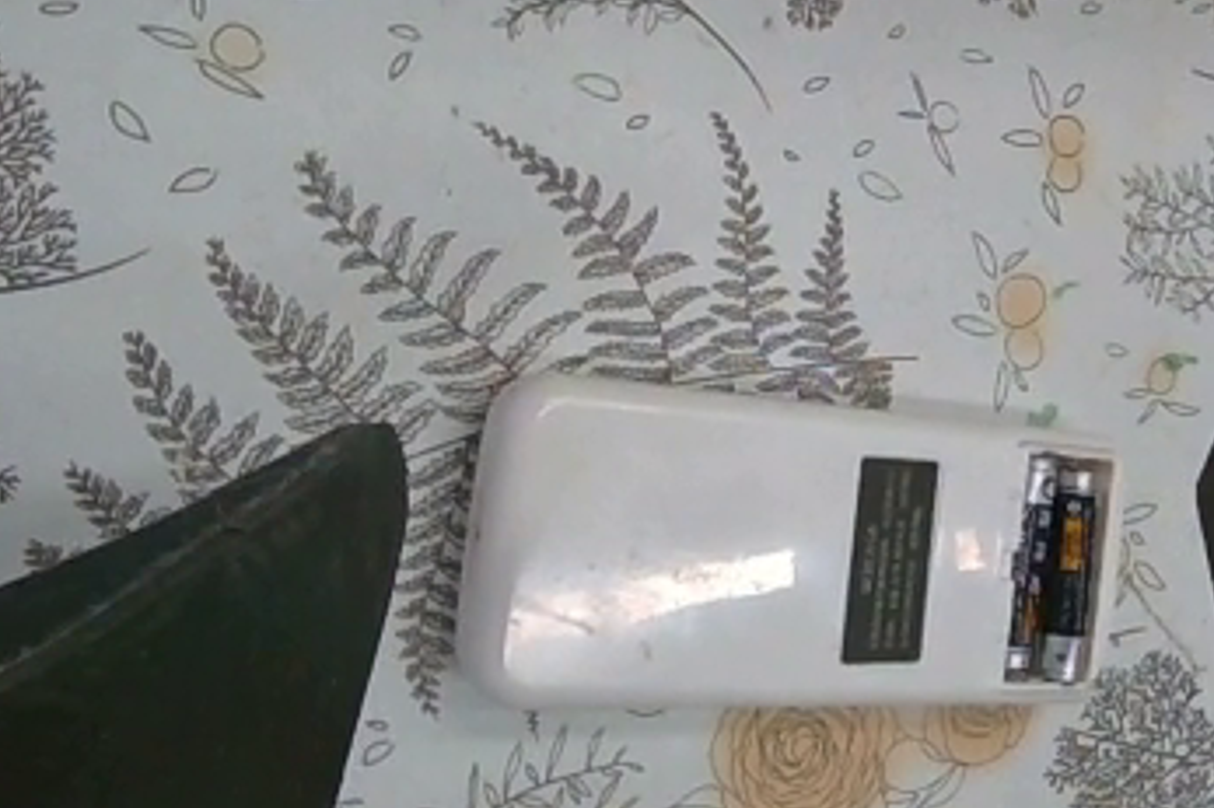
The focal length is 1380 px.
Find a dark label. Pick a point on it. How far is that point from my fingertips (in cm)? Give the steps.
Where the fingertips would meet: pixel (803, 466), depth ≈ 14.9 cm
Dark label: pixel (886, 603), depth ≈ 24.7 cm
Ahead = object depth − fingertip depth = 24.7 − 14.9 = 9.8 cm
Right of the fingertips ≈ 1.4 cm
Down from the fingertips ≈ 3.7 cm
Straight-line distance = √(ahead² + right² + down²) = √(9.8² + 1.4² + 3.7²) = 10.6 cm
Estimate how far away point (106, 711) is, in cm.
8.9
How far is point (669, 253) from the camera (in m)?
0.245
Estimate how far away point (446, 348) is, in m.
0.225
